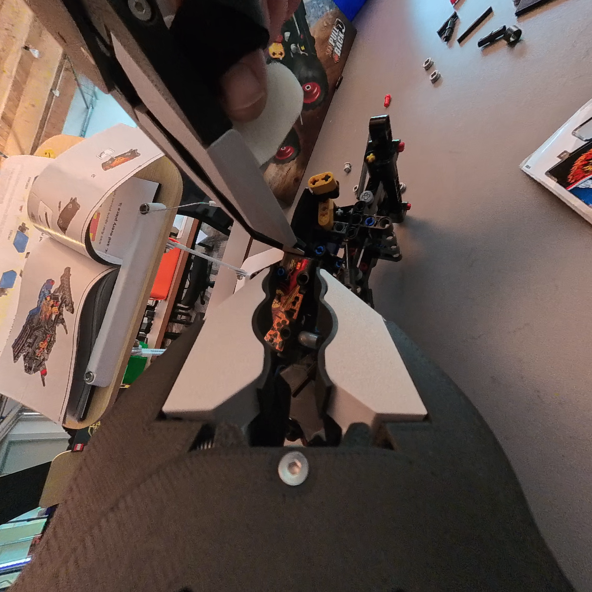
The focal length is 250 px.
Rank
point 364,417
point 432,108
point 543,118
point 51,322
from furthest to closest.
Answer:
point 51,322 > point 432,108 > point 543,118 > point 364,417

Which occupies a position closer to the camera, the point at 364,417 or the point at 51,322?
the point at 364,417

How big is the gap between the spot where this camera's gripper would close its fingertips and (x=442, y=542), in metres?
0.127

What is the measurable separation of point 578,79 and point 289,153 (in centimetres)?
29.0

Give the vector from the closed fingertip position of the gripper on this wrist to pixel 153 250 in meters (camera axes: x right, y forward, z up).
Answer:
(-0.164, 0.133, 0.037)

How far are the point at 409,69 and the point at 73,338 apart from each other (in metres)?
0.428

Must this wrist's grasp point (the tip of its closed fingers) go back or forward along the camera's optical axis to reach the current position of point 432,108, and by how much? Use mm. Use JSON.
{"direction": "forward", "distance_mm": 58}

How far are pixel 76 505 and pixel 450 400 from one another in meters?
0.085

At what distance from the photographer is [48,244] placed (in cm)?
29.3

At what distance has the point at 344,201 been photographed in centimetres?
27.6

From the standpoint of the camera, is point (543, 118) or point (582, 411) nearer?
point (582, 411)

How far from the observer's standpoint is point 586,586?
0.304ft

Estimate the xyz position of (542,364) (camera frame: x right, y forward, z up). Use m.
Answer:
(0.117, 0.117, -0.033)

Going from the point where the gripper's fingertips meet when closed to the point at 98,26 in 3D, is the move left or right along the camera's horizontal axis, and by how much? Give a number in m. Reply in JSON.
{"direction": "left", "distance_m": 0.066}

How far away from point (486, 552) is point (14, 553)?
6.598 metres

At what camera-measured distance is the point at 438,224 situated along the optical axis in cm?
17.8

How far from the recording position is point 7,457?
15.658 feet

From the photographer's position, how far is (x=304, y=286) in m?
0.137

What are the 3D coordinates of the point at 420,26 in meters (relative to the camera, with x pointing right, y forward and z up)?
(0.125, 0.250, 0.271)

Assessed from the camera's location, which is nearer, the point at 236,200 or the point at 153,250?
the point at 236,200

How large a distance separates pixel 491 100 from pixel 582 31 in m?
0.043

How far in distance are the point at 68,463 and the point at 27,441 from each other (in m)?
5.505

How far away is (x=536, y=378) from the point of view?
0.387 ft

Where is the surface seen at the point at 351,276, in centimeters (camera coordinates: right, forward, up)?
(3.1, 13.9, 1.1)

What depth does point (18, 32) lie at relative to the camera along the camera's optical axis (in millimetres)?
3743

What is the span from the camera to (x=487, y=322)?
0.140 metres

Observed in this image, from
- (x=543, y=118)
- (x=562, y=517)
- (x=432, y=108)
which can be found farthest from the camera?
(x=432, y=108)
